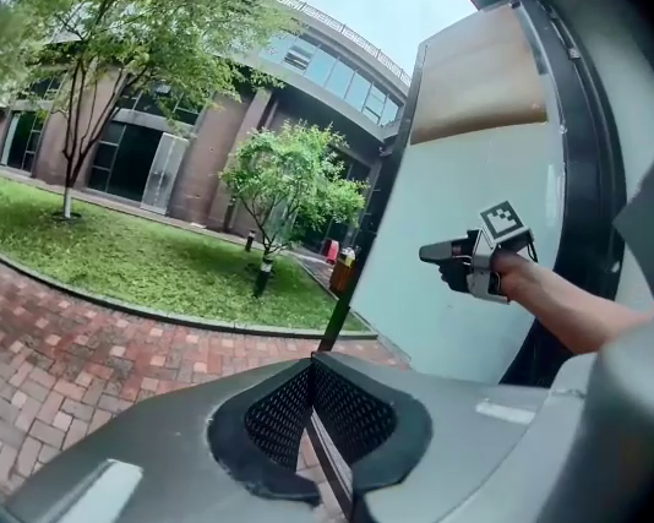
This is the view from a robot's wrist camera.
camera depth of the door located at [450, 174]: 0.54 m.
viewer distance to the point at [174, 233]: 3.23 m.
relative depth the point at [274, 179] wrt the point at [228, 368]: 1.36 m.
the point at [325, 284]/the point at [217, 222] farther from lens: The point at [217, 222].
